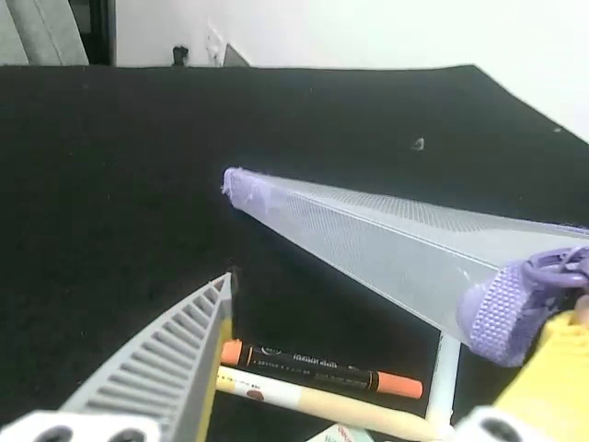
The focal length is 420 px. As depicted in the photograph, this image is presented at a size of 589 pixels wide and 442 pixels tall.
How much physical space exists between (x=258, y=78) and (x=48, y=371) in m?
0.374

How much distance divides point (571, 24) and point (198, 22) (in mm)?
1250

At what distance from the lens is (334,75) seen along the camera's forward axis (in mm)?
535

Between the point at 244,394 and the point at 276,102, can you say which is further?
the point at 276,102

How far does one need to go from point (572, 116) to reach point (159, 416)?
647 mm

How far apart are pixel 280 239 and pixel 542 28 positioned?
1.685 ft

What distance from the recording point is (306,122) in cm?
44.0

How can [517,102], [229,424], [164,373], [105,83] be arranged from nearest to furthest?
[164,373]
[229,424]
[105,83]
[517,102]

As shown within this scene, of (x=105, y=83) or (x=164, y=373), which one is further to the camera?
(x=105, y=83)

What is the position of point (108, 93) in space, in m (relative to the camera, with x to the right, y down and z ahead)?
(-0.163, -0.112, 0.389)

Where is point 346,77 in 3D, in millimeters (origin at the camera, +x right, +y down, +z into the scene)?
(81, -176, 539)

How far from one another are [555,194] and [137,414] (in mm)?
496

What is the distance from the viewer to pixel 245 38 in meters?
1.279

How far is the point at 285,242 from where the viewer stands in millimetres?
303

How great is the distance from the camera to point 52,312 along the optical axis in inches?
8.78

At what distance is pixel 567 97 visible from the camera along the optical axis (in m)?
0.555

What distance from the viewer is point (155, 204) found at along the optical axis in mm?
300

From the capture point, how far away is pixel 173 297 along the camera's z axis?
0.247 meters

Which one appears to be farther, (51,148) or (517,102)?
(517,102)

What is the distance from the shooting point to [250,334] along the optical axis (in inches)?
9.48

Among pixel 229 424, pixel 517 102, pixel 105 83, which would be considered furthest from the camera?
pixel 517 102

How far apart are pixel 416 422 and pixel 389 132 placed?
0.329 metres

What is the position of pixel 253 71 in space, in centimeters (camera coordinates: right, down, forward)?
(-3.5, -16.8, 49.1)
